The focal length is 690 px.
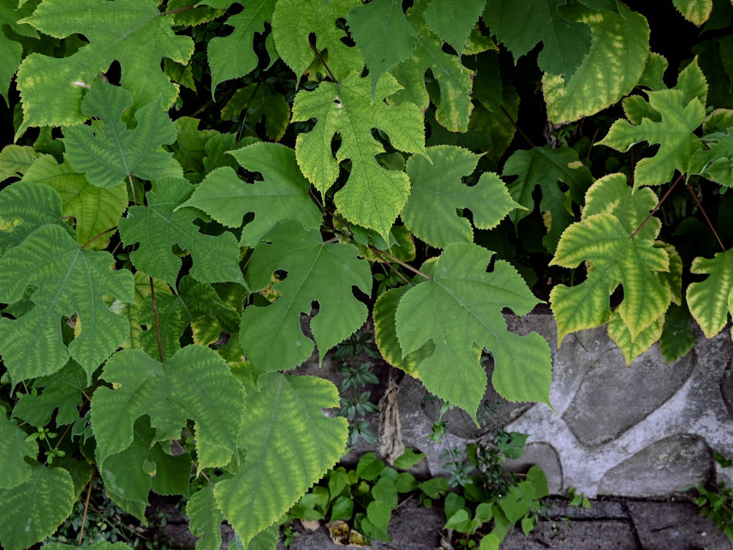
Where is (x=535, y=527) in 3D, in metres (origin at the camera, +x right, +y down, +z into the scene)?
(0.62, 0.93, 2.60)

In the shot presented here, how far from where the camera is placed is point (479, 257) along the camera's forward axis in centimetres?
159

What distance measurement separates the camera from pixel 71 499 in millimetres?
1833

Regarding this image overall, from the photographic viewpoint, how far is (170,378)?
146cm

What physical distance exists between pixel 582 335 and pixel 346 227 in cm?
108

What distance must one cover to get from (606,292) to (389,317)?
56cm

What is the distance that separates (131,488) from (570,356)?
1455 millimetres

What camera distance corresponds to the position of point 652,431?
2.55 m

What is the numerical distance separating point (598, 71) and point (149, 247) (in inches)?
43.3

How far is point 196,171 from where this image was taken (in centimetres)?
170

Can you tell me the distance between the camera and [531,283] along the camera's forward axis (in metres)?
2.16

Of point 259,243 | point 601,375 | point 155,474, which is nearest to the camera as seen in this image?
point 259,243

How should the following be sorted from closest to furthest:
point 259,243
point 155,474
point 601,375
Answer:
1. point 259,243
2. point 155,474
3. point 601,375

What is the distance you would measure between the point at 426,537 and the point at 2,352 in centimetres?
174

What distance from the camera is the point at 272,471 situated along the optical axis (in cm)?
157

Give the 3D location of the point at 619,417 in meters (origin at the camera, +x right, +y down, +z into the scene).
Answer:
(0.90, 0.51, 2.51)

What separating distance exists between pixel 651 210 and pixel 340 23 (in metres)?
0.92

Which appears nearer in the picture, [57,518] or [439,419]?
[57,518]

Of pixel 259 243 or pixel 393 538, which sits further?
pixel 393 538

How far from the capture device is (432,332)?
1.55m

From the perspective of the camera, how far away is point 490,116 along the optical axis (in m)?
1.93

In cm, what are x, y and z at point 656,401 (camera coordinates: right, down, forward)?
(102, 44, 248)

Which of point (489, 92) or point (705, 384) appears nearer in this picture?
point (489, 92)
